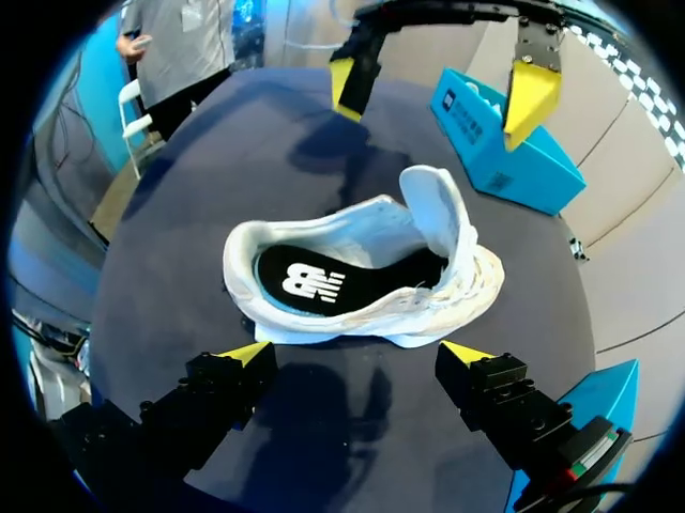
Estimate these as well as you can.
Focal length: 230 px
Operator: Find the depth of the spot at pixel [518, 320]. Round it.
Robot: 26 centimetres from the camera.
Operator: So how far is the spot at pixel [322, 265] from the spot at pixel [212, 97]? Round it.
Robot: I'd say 64 centimetres.
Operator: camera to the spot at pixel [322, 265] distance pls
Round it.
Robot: Maybe 18 centimetres.
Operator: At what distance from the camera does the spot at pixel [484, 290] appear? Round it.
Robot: Approximately 20 centimetres.
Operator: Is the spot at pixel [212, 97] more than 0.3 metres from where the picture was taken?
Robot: Yes.
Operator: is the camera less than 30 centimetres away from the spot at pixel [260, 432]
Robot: Yes.
